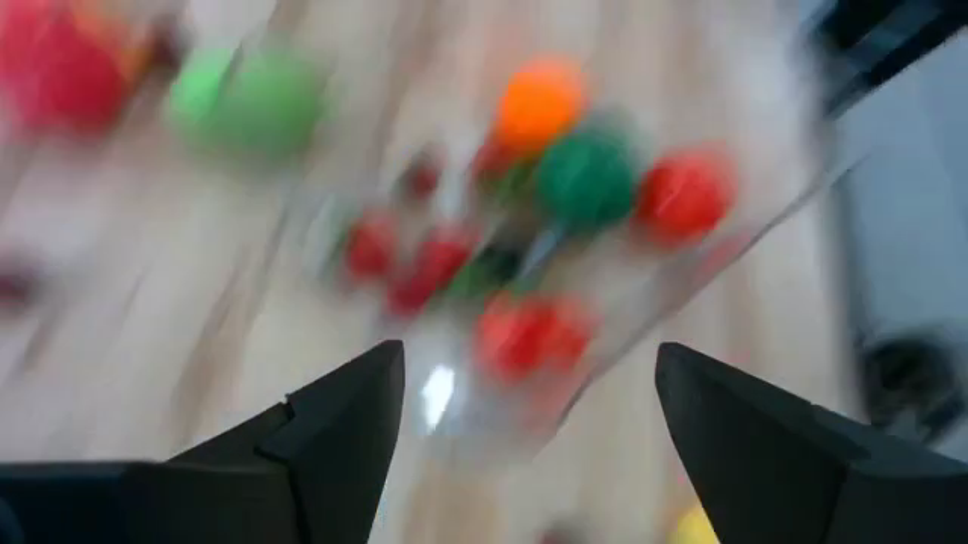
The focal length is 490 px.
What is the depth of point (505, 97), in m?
0.288
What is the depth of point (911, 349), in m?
0.287
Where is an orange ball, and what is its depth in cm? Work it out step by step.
Position in the image: (542, 103)
Edge pixels: (506, 88), (575, 122)
Apparent size = sqrt((575 - 506)^2 + (122 - 88)^2) = 77 px
Real size ≈ 4.6 cm
Depth = focal length * real size / apparent size = 490 * 4.6 / 77 = 29.3 cm
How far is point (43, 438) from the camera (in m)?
0.204
